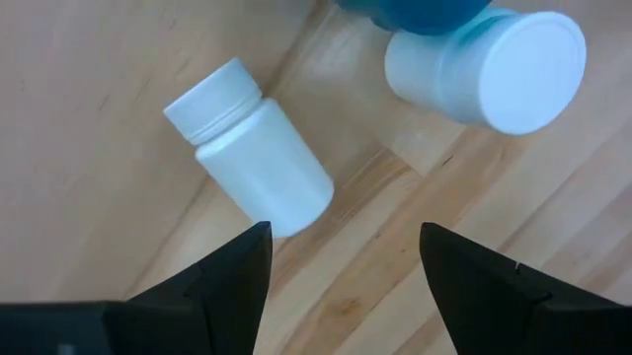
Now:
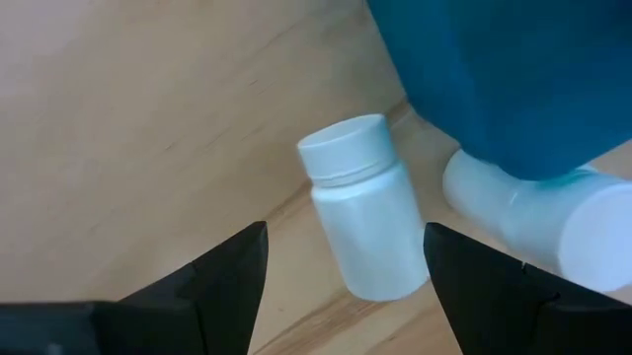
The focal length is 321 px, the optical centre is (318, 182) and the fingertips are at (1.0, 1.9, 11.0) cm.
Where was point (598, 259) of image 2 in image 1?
[524, 101]
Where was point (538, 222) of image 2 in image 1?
[462, 78]
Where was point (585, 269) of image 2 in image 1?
[511, 116]
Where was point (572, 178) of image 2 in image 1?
[487, 26]
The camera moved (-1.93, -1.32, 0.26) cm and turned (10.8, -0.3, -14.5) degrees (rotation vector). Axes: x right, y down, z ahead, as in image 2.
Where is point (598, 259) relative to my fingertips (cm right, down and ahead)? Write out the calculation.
Same point in image 1: (524, 101)
Lens distortion: small
Corrected for the turn = (524, 101) rotated by (-10.8, 0.3, 14.5) degrees = (529, 216)
Disparity in x = 529 - 598 = -69 px
Pixels from centre = 529 - 318 = 211 px
Depth = (focal length × move right - pixels from centre × move ahead) / disparity = (321 × (-1.93) - 211 × 0.26) / (-69) = (-619.53 - 54.86) / (-69) = -674.39 / (-69) = 9.8 cm
Right of the camera ≈ 8.7 cm
Down from the camera ≈ 2.4 cm
Offset = (right, down, depth) - fingertips = (8.7, 2.4, 9.8) - (1.0, 1.9, 11.0) = (7.7, 0.5, -1.2) cm
Would closing now pinch that exact spot? no
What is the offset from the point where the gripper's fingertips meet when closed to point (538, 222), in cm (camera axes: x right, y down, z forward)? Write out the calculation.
Same point in image 1: (462, 78)
Lens distortion: small
Corrected for the turn = (462, 78) rotated by (-10.8, 0.3, 14.5) degrees = (473, 179)
Disparity in x = 473 - 538 = -65 px
Pixels from centre = 473 - 318 = 155 px
Depth = (focal length × move right - pixels from centre × move ahead) / disparity = (321 × (-1.93) - 155 × 0.26) / (-65) = (-619.53 - 40.3) / (-65) = -659.83 / (-65) = 10.2 cm
Right of the camera = (x - centre x) × depth / focal length = (538 - 318) × 10.2 / 321 = 7.0 cm
Down from the camera = (y - centre y) × depth / focal length = (222 - 182) × 10.2 / 321 = 1.3 cm
Offset = (right, down, depth) - fingertips = (7.0, 1.3, 10.2) - (1.0, 1.9, 11.0) = (6.0, -0.6, -0.8) cm
Would closing now pinch that exact spot? no
